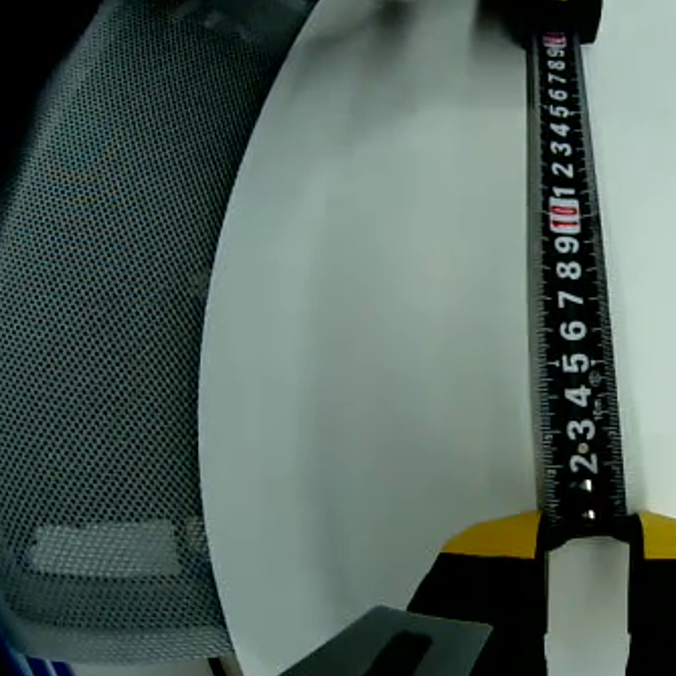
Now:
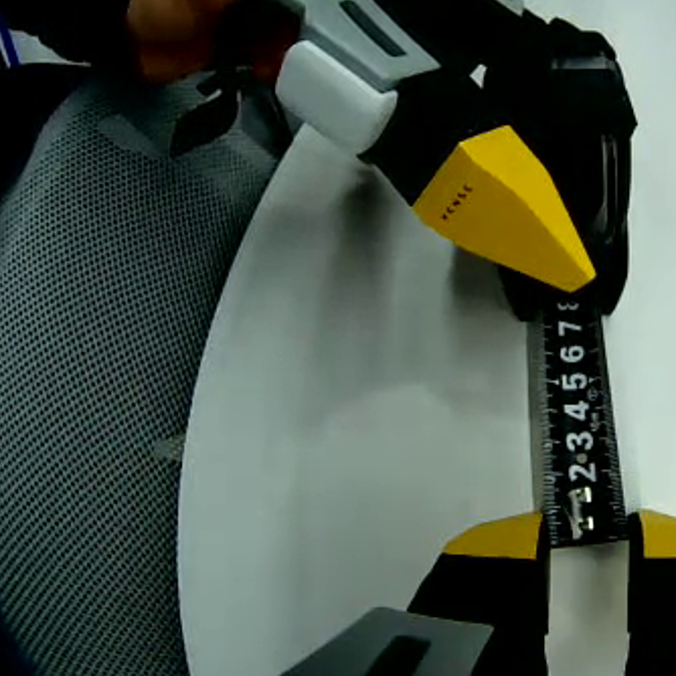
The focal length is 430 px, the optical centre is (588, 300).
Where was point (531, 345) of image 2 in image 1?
[529, 75]
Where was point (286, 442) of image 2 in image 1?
[321, 171]
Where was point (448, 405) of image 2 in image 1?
[461, 115]
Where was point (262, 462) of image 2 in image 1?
[297, 193]
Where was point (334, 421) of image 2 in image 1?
[366, 145]
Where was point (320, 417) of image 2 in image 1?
[354, 146]
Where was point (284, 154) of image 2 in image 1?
[315, 7]
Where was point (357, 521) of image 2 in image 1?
[376, 209]
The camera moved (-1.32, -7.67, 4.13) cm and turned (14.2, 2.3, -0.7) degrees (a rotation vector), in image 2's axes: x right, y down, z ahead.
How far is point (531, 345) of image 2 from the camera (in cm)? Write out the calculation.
Match in image 1: (529, 75)
Lens distortion: too large to triangulate
Depth: about 16.2 cm
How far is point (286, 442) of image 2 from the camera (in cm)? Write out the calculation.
Match in image 1: (321, 171)
Lens distortion: too large to triangulate
Depth: about 13.4 cm
